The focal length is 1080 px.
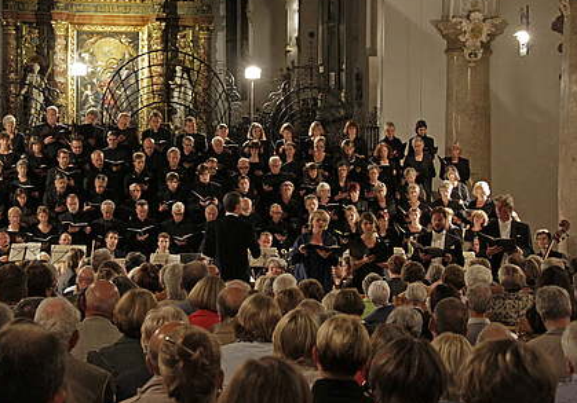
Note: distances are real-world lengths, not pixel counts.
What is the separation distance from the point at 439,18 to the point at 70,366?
1423cm

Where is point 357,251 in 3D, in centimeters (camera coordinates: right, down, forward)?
(68, 49, 1072)

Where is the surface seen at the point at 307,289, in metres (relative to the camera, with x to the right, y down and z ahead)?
(0.12, 0.53, 6.57)

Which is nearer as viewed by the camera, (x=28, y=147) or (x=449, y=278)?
(x=449, y=278)

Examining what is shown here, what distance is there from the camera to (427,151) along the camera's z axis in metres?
15.0

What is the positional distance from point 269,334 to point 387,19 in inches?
527

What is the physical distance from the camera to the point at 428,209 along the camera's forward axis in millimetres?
14341

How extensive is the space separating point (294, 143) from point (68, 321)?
10646 mm

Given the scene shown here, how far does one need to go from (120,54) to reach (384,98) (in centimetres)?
920

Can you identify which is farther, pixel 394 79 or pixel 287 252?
pixel 394 79

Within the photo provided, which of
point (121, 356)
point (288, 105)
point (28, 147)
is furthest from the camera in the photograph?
point (288, 105)

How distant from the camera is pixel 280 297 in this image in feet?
18.5

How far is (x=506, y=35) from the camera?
20332 mm

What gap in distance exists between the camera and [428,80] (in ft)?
57.8

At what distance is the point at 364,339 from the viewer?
12.5ft

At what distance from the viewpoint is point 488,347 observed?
2.96 meters

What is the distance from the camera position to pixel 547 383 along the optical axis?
9.47ft

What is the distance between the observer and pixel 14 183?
1396cm

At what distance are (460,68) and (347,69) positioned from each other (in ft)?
15.9

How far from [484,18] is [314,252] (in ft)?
26.4

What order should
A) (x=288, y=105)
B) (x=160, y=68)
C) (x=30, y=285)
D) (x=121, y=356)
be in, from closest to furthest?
(x=121, y=356) → (x=30, y=285) → (x=288, y=105) → (x=160, y=68)

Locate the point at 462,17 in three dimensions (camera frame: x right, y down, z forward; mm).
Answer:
(2778, -2960, 17447)

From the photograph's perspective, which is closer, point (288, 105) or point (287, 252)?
point (287, 252)
